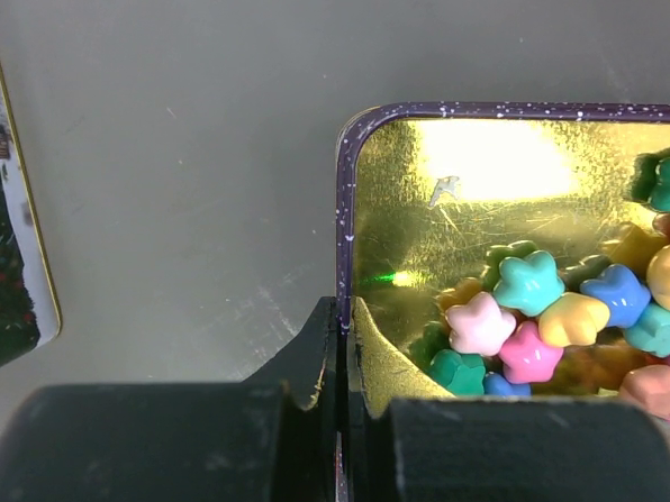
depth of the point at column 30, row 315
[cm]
22.3 centimetres
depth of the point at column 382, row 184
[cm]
14.5 centimetres
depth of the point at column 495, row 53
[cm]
18.8 centimetres
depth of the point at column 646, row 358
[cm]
16.0 centimetres
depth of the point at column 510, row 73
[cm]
18.9 centimetres
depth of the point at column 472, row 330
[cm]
15.0 centimetres
